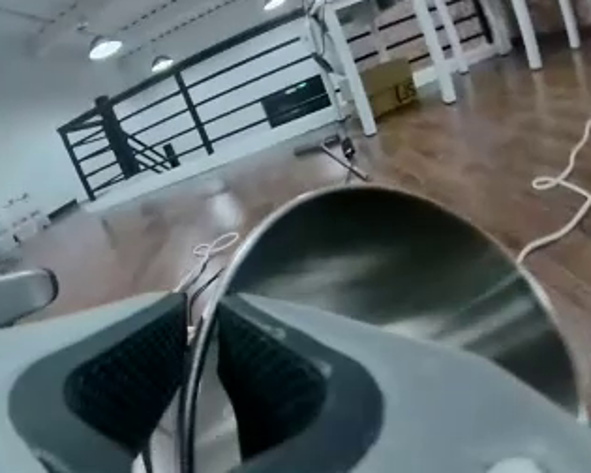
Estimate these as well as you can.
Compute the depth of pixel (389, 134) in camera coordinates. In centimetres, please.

Close to 139.8 cm.

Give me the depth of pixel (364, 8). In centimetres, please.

Estimated at 133.3 cm.

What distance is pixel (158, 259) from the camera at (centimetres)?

That's 101.4 cm.

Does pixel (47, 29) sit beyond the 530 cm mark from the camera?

No

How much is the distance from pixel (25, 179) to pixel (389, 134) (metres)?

~3.934 m

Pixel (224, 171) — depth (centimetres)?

Maybe 197.8 cm.

